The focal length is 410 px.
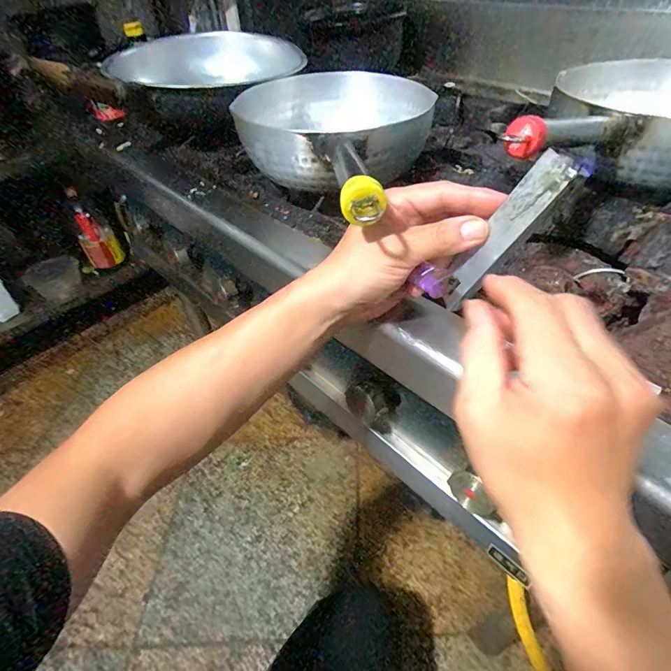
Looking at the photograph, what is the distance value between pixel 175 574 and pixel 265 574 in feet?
0.696

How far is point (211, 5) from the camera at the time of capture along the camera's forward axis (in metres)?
1.279

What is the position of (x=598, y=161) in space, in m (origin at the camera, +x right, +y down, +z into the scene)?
(0.285, -0.189, 0.447)

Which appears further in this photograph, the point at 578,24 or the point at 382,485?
the point at 382,485

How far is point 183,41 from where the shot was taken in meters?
0.777

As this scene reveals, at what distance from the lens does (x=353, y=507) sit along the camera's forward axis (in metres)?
1.024

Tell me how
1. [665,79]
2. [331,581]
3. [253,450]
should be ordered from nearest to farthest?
[665,79] < [331,581] < [253,450]

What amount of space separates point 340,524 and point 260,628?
0.265m

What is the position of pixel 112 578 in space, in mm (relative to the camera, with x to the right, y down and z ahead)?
(-517, 564, 960)

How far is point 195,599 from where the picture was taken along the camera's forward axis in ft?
2.994

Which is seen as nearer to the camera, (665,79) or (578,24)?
(665,79)

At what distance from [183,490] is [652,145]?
1.160 metres

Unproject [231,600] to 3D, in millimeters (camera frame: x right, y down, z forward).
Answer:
(-228, 577, 903)

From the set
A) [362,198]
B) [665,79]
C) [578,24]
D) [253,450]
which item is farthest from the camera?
[253,450]

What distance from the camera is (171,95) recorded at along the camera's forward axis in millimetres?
607

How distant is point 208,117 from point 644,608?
759 millimetres

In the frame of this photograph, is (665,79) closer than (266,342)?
No

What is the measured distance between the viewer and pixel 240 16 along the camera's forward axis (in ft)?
4.373

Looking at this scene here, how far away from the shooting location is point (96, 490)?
12.32 inches

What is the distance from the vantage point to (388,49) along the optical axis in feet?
2.775

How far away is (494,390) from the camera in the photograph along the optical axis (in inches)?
8.42

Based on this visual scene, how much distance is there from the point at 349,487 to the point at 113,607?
1.935ft

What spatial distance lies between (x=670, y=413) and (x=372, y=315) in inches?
8.46
